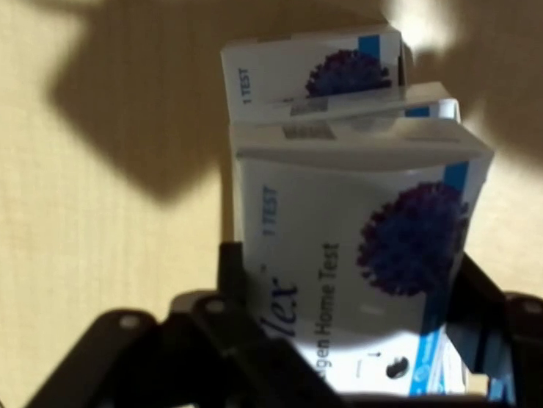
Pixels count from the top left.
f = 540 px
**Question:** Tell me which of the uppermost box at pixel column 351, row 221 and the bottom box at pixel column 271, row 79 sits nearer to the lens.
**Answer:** the uppermost box

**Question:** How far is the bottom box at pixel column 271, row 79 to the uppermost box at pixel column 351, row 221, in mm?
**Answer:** About 90 millimeters.

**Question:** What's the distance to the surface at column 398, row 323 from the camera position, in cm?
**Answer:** Depth: 15 centimeters.

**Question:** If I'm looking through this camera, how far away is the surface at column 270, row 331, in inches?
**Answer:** About 6 inches from the camera.

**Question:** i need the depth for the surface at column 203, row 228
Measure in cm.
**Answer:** Somewhere near 26 centimeters.

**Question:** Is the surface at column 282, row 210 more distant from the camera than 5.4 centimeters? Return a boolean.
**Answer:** True

